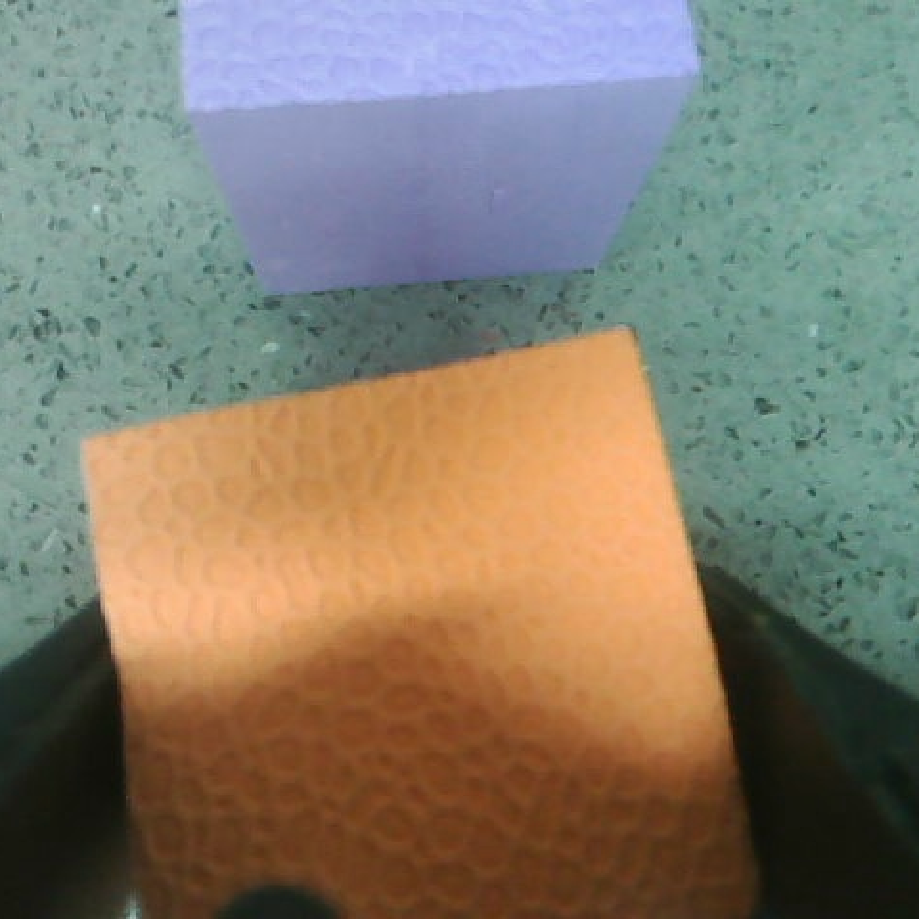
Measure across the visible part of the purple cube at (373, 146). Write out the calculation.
Actual size: about 5.7 cm
Edge pixels: (203, 146), (661, 146)
Apparent size = 661 - 203 = 458 px
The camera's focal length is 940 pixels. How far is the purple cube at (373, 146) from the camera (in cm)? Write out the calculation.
Distance = focal length * actual size / apparent size = 940 * 5.7 / 458 = 11.7 cm
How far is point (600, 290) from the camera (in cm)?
16.3
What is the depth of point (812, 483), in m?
0.156
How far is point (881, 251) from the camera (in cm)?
16.4
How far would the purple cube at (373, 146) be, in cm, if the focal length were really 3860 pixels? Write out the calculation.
Distance = focal length * actual size / apparent size = 3860 * 5.7 / 458 = 48.0 cm
